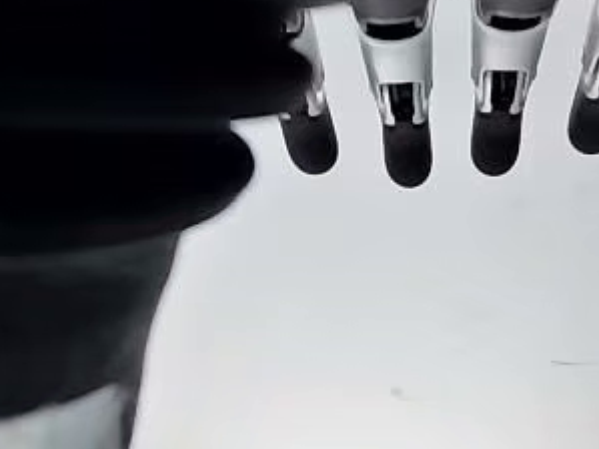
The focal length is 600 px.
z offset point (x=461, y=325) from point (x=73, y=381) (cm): 50.4
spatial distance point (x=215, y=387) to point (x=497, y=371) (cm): 32.5
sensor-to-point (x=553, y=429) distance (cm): 55.8
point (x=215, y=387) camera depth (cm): 71.2
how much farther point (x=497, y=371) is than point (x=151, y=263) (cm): 50.0
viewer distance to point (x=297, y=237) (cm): 63.6
